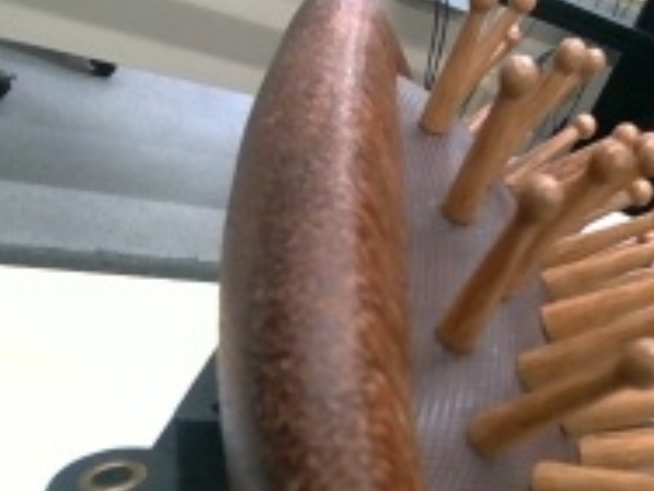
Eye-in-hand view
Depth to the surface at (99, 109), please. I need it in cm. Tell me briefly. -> The surface at (99, 109) sits 182.8 cm from the camera.
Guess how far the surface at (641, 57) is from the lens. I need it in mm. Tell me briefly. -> The camera sees the surface at (641, 57) at a depth of 1244 mm.
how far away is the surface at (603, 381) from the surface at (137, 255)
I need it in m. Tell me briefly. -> The distance separating the surface at (137, 255) and the surface at (603, 381) is roughly 1.384 m.
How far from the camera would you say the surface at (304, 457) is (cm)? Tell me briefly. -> From the viewpoint of this photo, the surface at (304, 457) is 5.8 cm away.
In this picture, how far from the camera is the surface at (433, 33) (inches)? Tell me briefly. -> The surface at (433, 33) sits 55.5 in from the camera.
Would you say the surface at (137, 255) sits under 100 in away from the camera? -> yep
